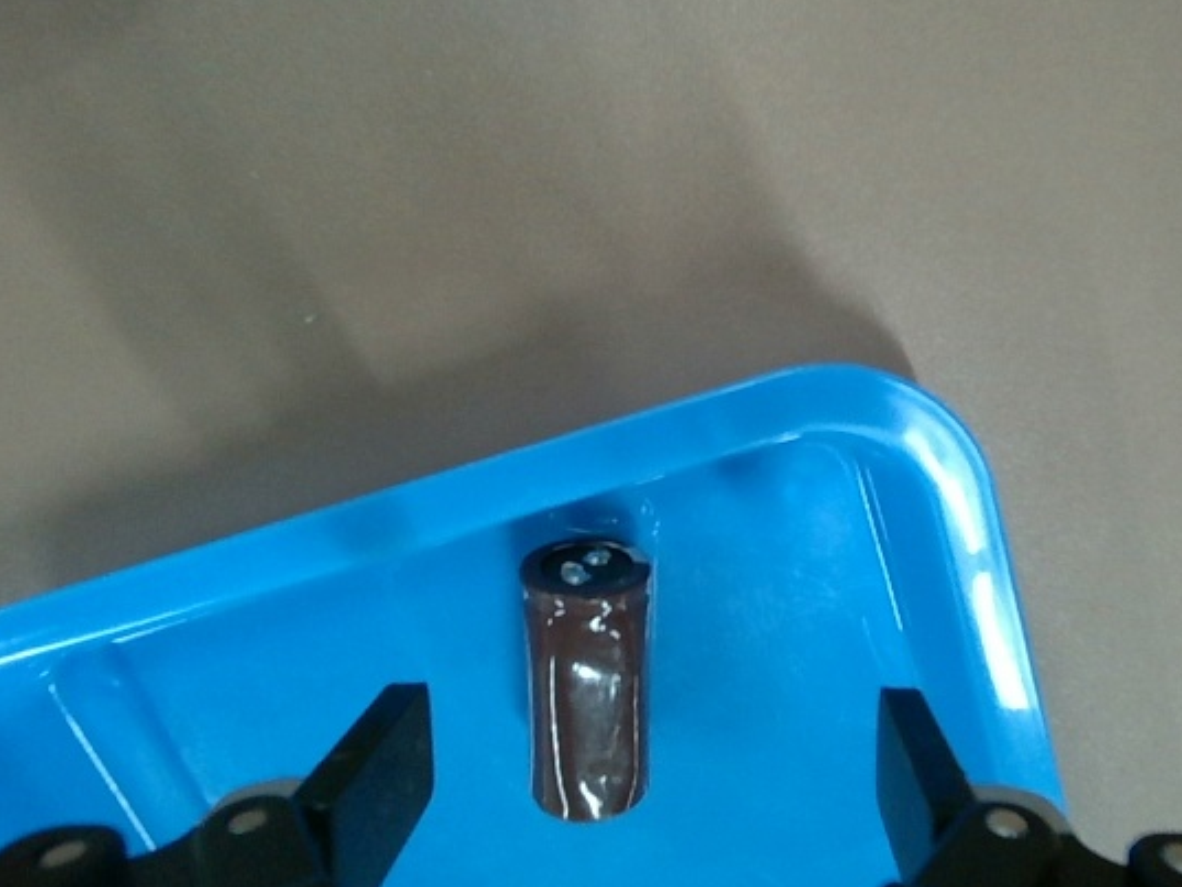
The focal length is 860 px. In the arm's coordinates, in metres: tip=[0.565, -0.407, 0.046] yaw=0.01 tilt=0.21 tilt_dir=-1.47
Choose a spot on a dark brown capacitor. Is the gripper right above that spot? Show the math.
Dark brown capacitor: at (591, 685)
Where the gripper would land: (659, 646)
Error right in the picture: about -0.015 m
Error up in the picture: about -0.004 m
Picture right, in the arm's axes = (cos(yaw), sin(yaw)) = (cos(0.01), sin(0.01)) = (1.000, 0.010)
Picture up, in the arm's axes = (-sin(yaw), cos(yaw)) = (-0.010, 1.000)
Move = error right * picture right + error up * picture up = -0.015 * (1.000, 0.010) + (-0.004) * (-0.010, 1.000) = (-0.015, -0.004) m
Target = tip + move = (0.565, -0.407) + (-0.015, -0.004) = (0.550, -0.411) m
Length of the move = sqrt((-0.015)^2 + (-0.004)^2) = 0.016 m
Lined up (within 0.02 m)? 0.016 < 0.02, so yes
